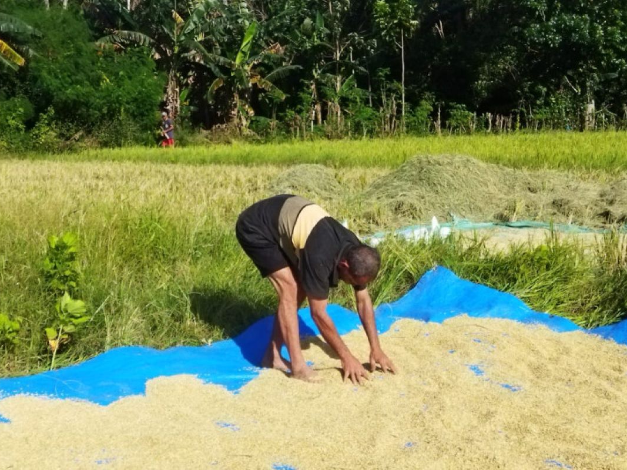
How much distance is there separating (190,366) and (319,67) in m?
20.0

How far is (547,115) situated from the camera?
62.8 ft

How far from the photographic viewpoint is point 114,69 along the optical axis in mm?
19463

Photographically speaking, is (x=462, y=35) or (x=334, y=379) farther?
(x=462, y=35)

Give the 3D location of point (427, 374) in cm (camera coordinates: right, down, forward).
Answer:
(53, 64, 337)

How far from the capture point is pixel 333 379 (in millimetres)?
3347

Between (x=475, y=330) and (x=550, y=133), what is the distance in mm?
12518

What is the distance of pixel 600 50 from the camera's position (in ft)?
63.0

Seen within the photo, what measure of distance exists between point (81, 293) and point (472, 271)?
251 centimetres

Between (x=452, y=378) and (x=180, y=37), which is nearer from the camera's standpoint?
(x=452, y=378)

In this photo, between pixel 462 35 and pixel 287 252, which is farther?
pixel 462 35

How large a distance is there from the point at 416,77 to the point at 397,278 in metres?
20.5

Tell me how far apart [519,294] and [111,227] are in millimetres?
2680

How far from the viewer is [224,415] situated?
2930 millimetres

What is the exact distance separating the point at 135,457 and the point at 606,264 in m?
3.41

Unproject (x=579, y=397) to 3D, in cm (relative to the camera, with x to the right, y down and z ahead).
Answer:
(114, 69, 313)

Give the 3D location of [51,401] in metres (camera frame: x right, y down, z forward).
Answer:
(-1.06, 0.67, 2.94)

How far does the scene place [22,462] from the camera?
8.05 ft

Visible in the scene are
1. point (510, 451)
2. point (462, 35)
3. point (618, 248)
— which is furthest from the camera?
point (462, 35)

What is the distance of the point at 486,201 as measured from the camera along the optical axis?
769cm

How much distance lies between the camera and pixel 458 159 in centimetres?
824

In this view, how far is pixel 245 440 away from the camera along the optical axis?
2.69m

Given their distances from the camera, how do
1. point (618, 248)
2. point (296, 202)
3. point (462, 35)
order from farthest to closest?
point (462, 35) > point (618, 248) > point (296, 202)
